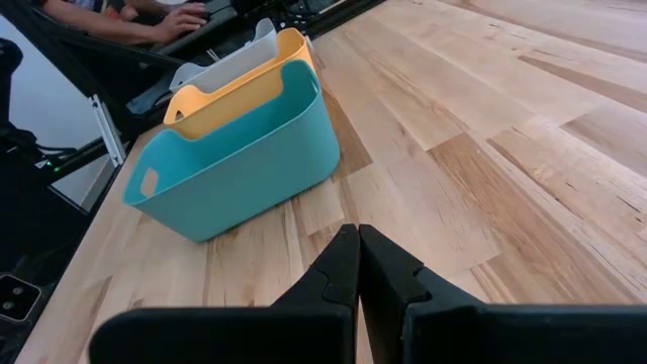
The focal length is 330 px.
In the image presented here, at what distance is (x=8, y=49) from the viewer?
32.00 inches

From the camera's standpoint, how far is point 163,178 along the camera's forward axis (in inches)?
13.81

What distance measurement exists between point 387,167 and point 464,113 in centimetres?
8.9

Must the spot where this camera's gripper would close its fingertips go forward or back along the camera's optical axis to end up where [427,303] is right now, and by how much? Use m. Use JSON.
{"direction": "back", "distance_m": 0.051}

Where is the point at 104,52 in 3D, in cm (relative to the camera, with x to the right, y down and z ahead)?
(-42.1, -24.2, 60.3)

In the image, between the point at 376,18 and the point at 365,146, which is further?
the point at 376,18

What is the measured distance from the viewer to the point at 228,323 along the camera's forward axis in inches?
1.33

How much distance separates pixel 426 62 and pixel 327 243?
269mm

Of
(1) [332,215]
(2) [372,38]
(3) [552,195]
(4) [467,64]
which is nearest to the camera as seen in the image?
(3) [552,195]

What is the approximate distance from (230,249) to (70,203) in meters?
2.613

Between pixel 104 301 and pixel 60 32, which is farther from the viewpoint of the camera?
pixel 60 32

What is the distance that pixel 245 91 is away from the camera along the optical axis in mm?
365

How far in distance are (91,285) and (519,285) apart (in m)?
0.417

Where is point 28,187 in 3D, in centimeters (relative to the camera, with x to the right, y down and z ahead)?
(-66.2, 1.3, 70.9)

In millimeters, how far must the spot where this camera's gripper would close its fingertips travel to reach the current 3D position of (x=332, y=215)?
173

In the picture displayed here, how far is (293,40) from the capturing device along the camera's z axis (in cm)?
45.9

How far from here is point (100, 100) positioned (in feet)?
2.100

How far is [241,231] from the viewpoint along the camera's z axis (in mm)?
319

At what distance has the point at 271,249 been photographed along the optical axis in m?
0.284

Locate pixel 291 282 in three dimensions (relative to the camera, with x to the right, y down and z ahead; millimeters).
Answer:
(-29, 77, 249)

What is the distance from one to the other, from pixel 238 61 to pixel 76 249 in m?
0.351

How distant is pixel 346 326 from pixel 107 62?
80.0 cm

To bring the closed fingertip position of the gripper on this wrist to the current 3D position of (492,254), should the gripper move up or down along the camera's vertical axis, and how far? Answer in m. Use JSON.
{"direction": "down", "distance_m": 0.027}

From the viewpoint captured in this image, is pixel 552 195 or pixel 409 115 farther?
pixel 409 115

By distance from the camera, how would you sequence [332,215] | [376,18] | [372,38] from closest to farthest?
[332,215], [372,38], [376,18]

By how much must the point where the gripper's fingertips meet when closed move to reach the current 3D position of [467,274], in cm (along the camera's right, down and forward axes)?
(7.4, 3.8, 8.9)

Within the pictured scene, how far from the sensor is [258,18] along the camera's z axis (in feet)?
2.122
